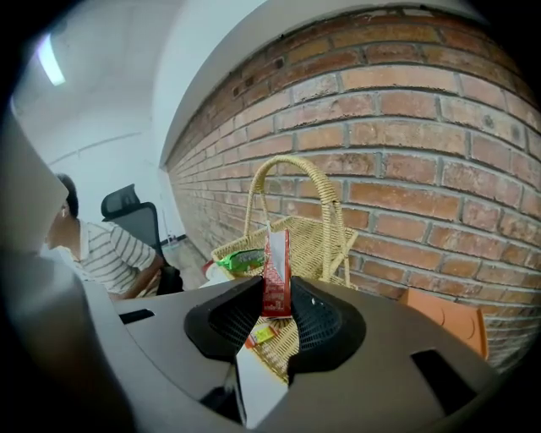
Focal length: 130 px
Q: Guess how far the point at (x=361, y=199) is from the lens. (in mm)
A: 236mm.
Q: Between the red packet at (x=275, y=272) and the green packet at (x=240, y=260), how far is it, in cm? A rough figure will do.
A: approx 6cm
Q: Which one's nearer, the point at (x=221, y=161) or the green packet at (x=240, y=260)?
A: the green packet at (x=240, y=260)
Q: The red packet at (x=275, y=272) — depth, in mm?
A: It's 105mm away.
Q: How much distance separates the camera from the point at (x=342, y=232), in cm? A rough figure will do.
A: Close to 14cm.
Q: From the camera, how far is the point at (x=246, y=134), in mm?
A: Its depth is about 377mm.
